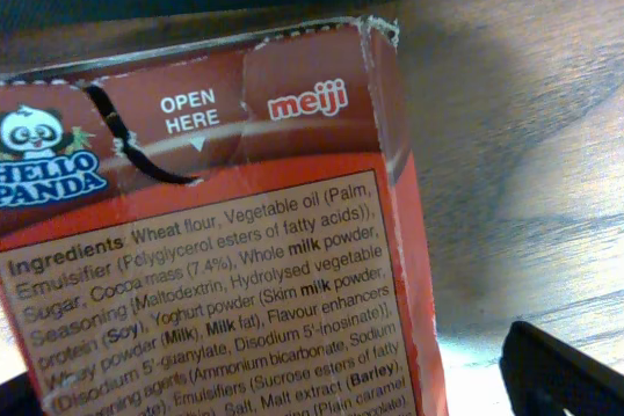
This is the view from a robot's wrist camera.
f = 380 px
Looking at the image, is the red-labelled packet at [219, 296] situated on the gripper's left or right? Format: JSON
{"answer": "left"}
